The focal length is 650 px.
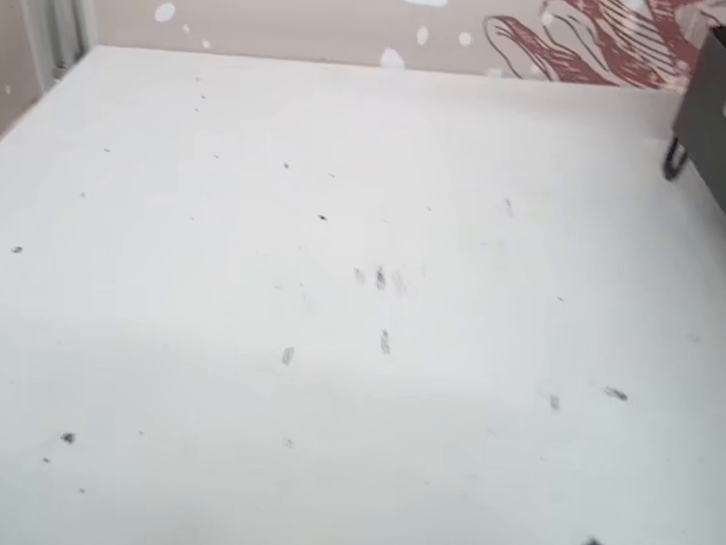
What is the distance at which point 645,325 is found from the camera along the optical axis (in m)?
0.298

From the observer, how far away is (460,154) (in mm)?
389

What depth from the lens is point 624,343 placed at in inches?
11.35

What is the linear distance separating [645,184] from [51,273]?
308 mm

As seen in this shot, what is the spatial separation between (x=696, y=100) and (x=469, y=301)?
157mm

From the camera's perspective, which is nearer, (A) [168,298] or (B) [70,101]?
(A) [168,298]

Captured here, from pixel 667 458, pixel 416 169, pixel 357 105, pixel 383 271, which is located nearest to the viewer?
pixel 667 458

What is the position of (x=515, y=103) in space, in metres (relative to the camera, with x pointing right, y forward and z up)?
(0.094, 0.441, 0.104)

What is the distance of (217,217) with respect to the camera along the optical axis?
0.325 meters

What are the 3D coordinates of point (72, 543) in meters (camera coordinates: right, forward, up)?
(-0.091, 0.198, -0.078)

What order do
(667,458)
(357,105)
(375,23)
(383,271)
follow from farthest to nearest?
(375,23) > (357,105) > (383,271) > (667,458)

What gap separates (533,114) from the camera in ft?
1.410

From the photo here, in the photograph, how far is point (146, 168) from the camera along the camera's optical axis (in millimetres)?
351

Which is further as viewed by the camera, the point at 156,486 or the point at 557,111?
the point at 557,111

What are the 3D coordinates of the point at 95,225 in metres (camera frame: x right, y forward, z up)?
(-0.135, 0.310, 0.022)

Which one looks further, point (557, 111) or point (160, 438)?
point (557, 111)

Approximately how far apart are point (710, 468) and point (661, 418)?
0.020 metres

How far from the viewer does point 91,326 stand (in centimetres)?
26.2

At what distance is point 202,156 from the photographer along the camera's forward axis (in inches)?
14.35

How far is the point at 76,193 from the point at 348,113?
0.178 meters

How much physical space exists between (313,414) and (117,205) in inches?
6.17

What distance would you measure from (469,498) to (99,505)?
12.0cm

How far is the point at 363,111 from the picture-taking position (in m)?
0.421
